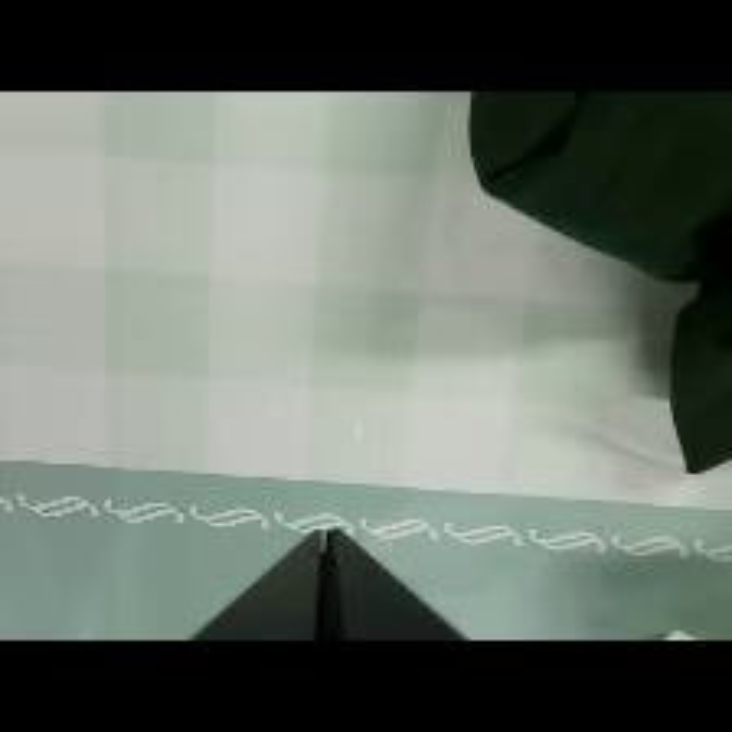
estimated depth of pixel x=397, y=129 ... 27.3 cm
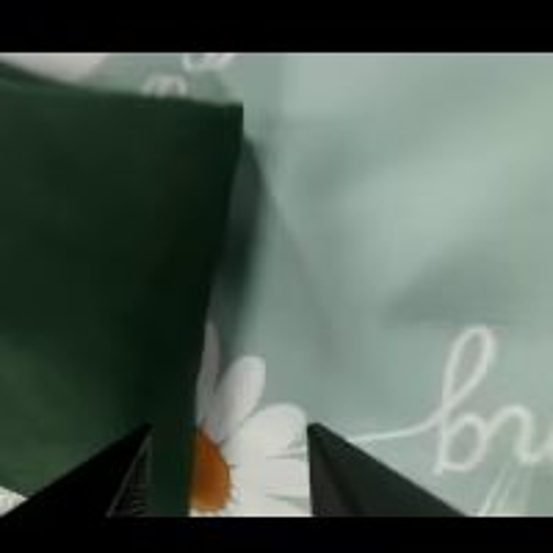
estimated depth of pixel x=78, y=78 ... 20.9 cm
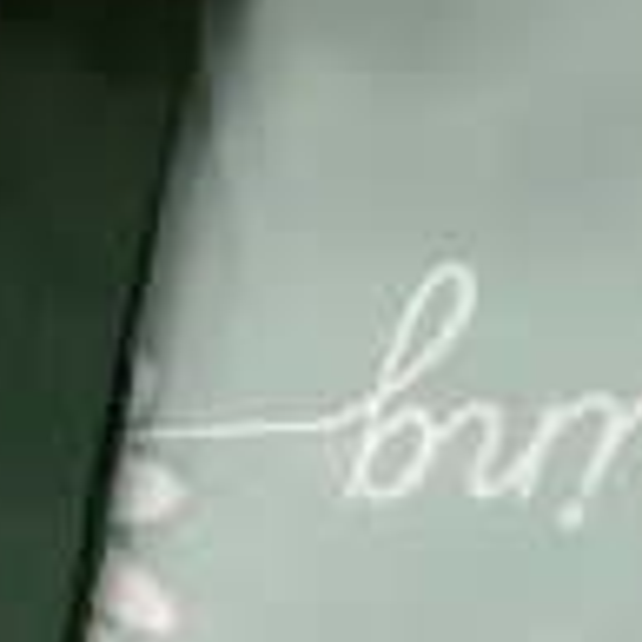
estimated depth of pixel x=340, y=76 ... 24.2 cm
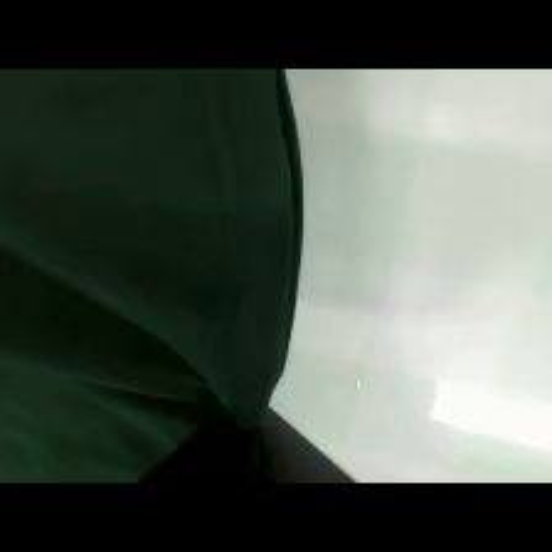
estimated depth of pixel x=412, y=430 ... 21.6 cm
